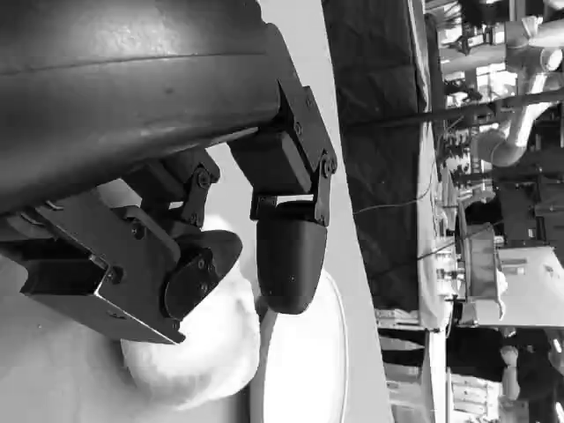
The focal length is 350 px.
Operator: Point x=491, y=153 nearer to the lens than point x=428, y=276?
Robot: no
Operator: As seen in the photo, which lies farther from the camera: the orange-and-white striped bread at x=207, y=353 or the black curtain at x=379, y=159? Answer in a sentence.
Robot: The black curtain, it's more distant.
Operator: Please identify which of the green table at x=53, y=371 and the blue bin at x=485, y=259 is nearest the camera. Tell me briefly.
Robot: The green table, I think.
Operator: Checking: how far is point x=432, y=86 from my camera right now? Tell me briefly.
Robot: Estimated at 101.0 cm.
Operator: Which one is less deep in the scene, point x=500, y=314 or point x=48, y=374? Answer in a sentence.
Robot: Point x=48, y=374 is closer to the camera.
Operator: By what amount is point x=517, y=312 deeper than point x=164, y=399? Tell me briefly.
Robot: About 116.9 cm.
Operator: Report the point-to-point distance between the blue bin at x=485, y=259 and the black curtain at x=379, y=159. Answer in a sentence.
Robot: They're about 48.3 cm apart.
